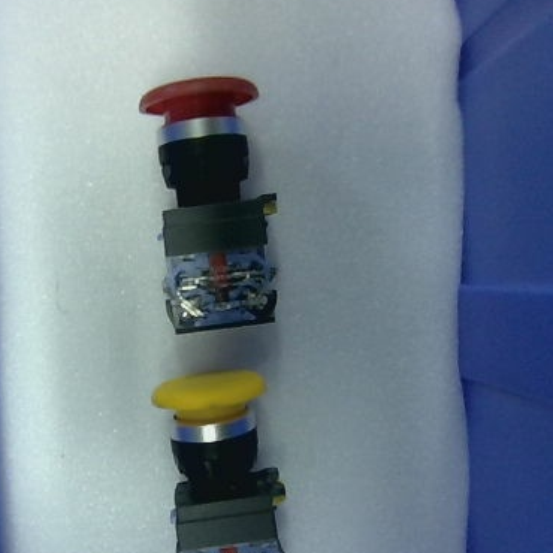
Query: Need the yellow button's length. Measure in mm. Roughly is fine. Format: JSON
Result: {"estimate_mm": 37}
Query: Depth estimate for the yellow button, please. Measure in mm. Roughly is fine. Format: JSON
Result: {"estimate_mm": 225}
